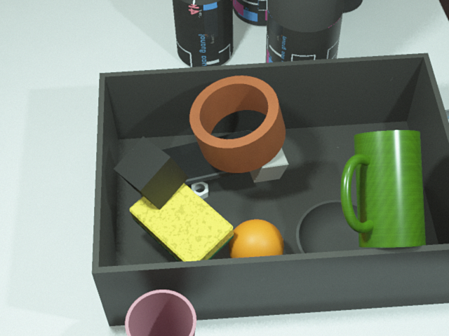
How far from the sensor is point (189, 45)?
1.030m

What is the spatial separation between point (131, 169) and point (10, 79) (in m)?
0.331

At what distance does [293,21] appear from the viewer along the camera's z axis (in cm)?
87.9

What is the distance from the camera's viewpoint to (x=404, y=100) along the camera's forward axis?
3.186ft

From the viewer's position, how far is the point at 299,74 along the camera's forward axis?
36.24 inches

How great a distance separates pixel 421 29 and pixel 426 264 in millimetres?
439

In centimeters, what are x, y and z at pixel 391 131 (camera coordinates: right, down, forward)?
(16.1, -3.5, 76.0)

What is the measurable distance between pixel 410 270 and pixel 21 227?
0.446 metres

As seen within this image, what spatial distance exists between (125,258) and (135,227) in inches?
1.64

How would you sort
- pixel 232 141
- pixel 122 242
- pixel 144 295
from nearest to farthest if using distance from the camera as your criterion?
pixel 144 295, pixel 232 141, pixel 122 242

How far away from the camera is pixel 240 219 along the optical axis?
0.924 meters

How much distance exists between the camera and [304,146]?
0.984 m

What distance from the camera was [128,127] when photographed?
3.213ft

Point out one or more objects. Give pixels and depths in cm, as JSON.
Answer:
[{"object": "nut", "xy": [200, 186], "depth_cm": 94.7}]

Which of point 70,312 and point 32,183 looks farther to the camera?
point 32,183

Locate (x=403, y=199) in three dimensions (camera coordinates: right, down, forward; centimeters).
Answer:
(17.2, 3.1, 75.7)

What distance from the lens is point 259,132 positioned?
0.829 meters

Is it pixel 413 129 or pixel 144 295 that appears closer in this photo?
pixel 144 295
